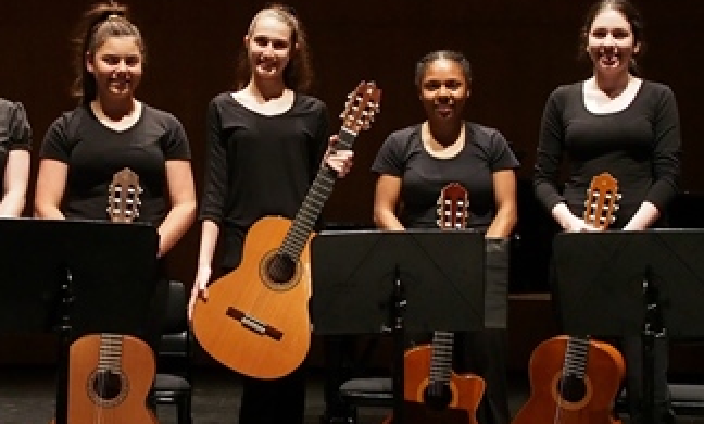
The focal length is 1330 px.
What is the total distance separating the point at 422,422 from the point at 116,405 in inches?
39.5

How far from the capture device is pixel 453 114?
4.65 metres

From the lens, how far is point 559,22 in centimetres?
930

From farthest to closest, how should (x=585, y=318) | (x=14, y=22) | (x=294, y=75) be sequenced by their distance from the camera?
(x=14, y=22) → (x=294, y=75) → (x=585, y=318)

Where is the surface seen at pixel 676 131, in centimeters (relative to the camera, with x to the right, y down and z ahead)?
(107, -27, 447)

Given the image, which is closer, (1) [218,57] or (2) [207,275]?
(2) [207,275]

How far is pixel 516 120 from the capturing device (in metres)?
9.24

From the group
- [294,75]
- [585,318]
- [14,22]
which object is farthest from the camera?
[14,22]

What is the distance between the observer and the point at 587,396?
4336 millimetres

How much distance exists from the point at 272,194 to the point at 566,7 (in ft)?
17.3

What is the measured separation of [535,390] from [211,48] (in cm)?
539

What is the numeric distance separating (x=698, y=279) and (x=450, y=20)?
5.64 m

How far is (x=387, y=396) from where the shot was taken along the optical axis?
4865mm

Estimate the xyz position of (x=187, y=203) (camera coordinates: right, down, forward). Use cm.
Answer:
(-56, -3, 453)

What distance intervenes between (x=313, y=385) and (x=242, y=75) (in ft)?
13.5

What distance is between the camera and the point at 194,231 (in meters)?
9.14

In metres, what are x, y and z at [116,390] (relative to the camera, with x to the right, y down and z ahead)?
(-0.77, 0.58, 4.32)

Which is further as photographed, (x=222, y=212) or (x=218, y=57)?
(x=218, y=57)

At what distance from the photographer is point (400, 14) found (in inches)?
366

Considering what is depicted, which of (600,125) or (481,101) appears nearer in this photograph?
(600,125)

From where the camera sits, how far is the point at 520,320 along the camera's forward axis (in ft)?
30.1

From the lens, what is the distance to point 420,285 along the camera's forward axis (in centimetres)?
397

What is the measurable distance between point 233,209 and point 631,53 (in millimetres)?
1435
